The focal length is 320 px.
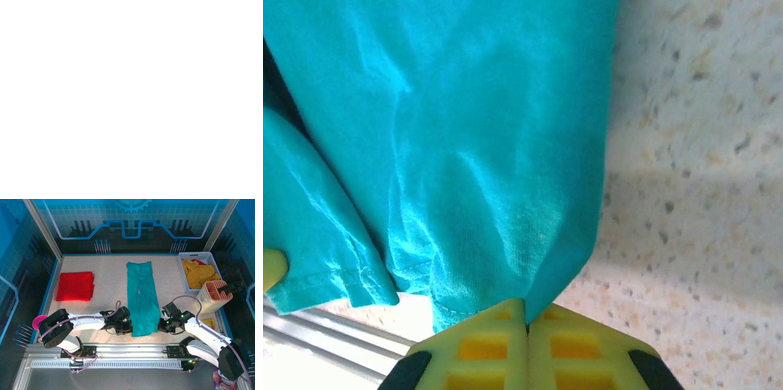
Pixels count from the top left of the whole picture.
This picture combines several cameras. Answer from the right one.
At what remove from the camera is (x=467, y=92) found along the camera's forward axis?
0.099 meters

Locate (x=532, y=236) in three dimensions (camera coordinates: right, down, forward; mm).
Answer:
(3, 12, 102)

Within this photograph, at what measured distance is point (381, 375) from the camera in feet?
0.727

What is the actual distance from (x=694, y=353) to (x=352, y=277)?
0.150 m

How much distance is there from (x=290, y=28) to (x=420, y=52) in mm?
61

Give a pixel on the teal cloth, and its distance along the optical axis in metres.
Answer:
[475, 155], 0.103 metres

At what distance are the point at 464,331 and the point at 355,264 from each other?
0.103 m

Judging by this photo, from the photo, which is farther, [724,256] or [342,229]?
[342,229]

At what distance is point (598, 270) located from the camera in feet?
0.365

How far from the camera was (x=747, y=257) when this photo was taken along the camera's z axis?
0.289ft

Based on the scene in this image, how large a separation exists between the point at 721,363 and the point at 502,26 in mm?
127

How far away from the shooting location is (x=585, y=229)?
10.3 cm

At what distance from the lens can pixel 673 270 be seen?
9.9 cm

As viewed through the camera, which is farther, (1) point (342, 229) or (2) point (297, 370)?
(2) point (297, 370)

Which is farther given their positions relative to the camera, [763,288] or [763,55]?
[763,288]

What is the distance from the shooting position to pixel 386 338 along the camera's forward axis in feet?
0.647

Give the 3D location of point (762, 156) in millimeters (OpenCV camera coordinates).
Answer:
(58, -10, 77)

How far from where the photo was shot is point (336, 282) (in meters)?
0.162
